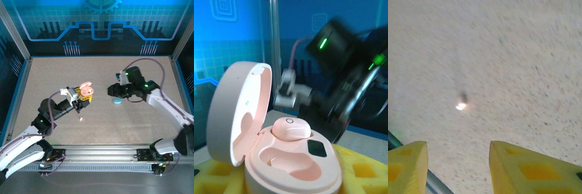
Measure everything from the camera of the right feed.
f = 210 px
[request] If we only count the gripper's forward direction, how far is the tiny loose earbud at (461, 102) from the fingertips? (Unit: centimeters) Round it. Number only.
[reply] 25
